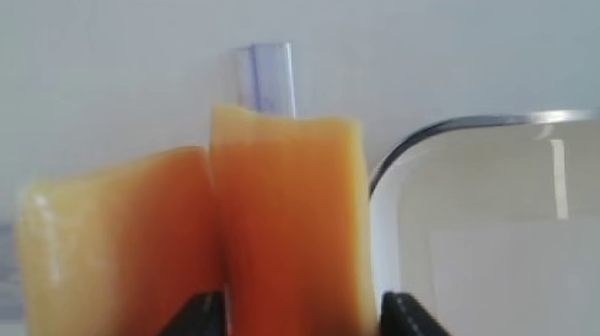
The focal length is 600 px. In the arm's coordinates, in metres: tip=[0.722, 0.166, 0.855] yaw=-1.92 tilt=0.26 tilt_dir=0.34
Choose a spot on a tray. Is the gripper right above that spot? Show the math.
Tray: pixel (542, 277)
Where the gripper would land: (335, 230)
Offset right in the image ≈ 0.062 m
Offset up in the image ≈ -0.013 m
Image right, in the arm's axes = (cos(yaw), sin(yaw)) = (cos(-1.92), sin(-1.92)) = (-0.342, -0.940)
Image up, in the arm's axes = (-sin(yaw), cos(yaw)) = (0.940, -0.342)
Move = offset right × image right + offset up × image up = 0.062 × (-0.342, -0.940) + (-0.013) × (0.940, -0.342) = (-0.033, -0.054) m
Goal = tip + move = (0.722, 0.166) + (-0.033, -0.054) = (0.689, 0.112) m
Length of the move = √((-0.033)² + (-0.054)²) = 0.063 m
Lined up (within 0.02 m)? 0.063 ≥ 0.02, so no
